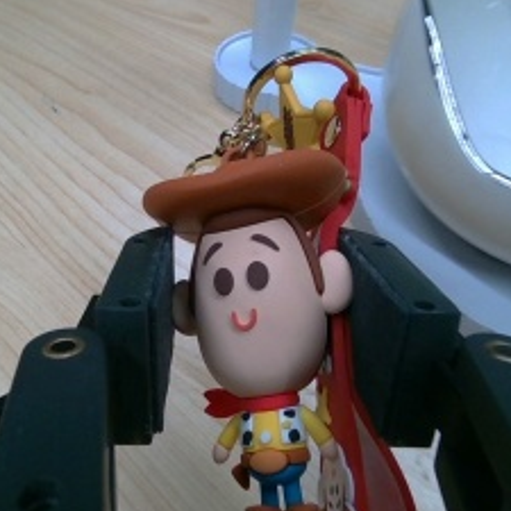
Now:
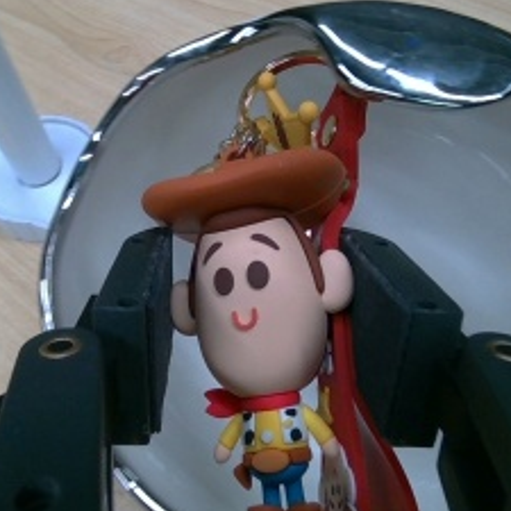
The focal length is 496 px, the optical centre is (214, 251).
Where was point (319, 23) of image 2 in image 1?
out of view
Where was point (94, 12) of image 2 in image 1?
out of view
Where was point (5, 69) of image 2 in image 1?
out of view
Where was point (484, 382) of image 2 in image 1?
on the gripper
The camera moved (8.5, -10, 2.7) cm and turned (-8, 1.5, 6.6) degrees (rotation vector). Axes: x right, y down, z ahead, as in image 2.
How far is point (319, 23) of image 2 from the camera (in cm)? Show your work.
Match in image 1: out of view, so can't triangulate
Depth by eye ≈ 9.8 cm
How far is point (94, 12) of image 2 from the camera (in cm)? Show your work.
Match in image 1: out of view, so can't triangulate
Depth by eye ≈ 28.3 cm
